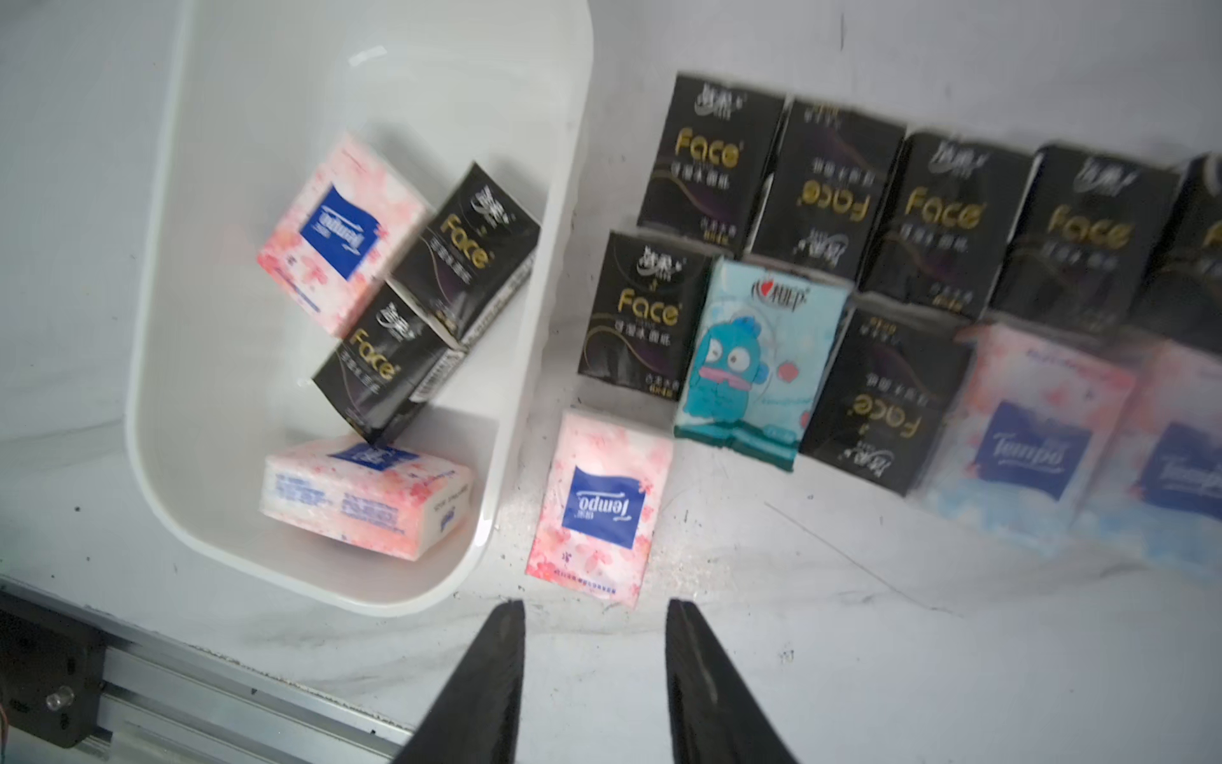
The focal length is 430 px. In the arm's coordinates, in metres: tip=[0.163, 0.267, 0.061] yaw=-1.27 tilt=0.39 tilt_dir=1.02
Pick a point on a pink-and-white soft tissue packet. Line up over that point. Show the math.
Pink-and-white soft tissue packet: at (608, 463)
Going straight down, the gripper lands at: (634, 529)
Gap right in the picture ≈ -0.010 m
Gap up in the picture ≈ 0.018 m
Picture right, in the arm's axes = (cos(yaw), sin(yaw)) = (cos(-1.27), sin(-1.27)) = (0.296, -0.955)
Picture up, in the arm's axes = (-sin(yaw), cos(yaw)) = (0.955, 0.296)
Move = gap right × picture right + gap up × picture up = -0.010 × (0.296, -0.955) + 0.018 × (0.955, 0.296) = (0.014, 0.015) m
New position = tip + move = (0.163, 0.267) + (0.014, 0.015) = (0.177, 0.282) m
Distance to move = √(0.014² + 0.015²) = 0.021 m
Lined up before the move (within 0.02 m)? 0.021 ≥ 0.02, so no
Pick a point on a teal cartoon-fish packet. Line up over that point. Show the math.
Teal cartoon-fish packet: at (770, 319)
Going straight down, the gripper lands at: (634, 529)
Gap right in the picture ≈ 0.039 m
Gap up in the picture ≈ 0.062 m
Picture right, in the arm's axes = (cos(yaw), sin(yaw)) = (cos(-1.27), sin(-1.27)) = (0.296, -0.955)
Picture up, in the arm's axes = (-sin(yaw), cos(yaw)) = (0.955, 0.296)
Move = gap right × picture right + gap up × picture up = 0.039 × (0.296, -0.955) + 0.062 × (0.955, 0.296) = (0.071, -0.019) m
New position = tip + move = (0.163, 0.267) + (0.071, -0.019) = (0.234, 0.248) m
Distance to move = √(0.071² + (-0.019)²) = 0.073 m
Lined up before the move (within 0.02 m)? 0.073 ≥ 0.02, so no
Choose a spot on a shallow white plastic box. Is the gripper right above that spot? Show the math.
Shallow white plastic box: at (456, 81)
Going straight down, the gripper lands at: (634, 529)
Gap right in the picture ≈ -0.083 m
Gap up in the picture ≈ 0.147 m
Picture right, in the arm's axes = (cos(yaw), sin(yaw)) = (cos(-1.27), sin(-1.27)) = (0.296, -0.955)
Picture up, in the arm's axes = (-sin(yaw), cos(yaw)) = (0.955, 0.296)
Move = gap right × picture right + gap up × picture up = -0.083 × (0.296, -0.955) + 0.147 × (0.955, 0.296) = (0.116, 0.123) m
New position = tip + move = (0.163, 0.267) + (0.116, 0.123) = (0.279, 0.390) m
Distance to move = √(0.116² + 0.123²) = 0.169 m
Lined up (within 0.02 m)? 0.169 ≥ 0.02, so no
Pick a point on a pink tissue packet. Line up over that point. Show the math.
Pink tissue packet: at (337, 242)
Going straight down, the gripper lands at: (634, 529)
Gap right in the picture ≈ -0.120 m
Gap up in the picture ≈ 0.086 m
Picture right, in the arm's axes = (cos(yaw), sin(yaw)) = (cos(-1.27), sin(-1.27)) = (0.296, -0.955)
Picture up, in the arm's axes = (-sin(yaw), cos(yaw)) = (0.955, 0.296)
Move = gap right × picture right + gap up × picture up = -0.120 × (0.296, -0.955) + 0.086 × (0.955, 0.296) = (0.047, 0.140) m
New position = tip + move = (0.163, 0.267) + (0.047, 0.140) = (0.210, 0.407) m
Distance to move = √(0.047² + 0.140²) = 0.148 m
Lined up before the move (within 0.02 m)? 0.148 ≥ 0.02, so no
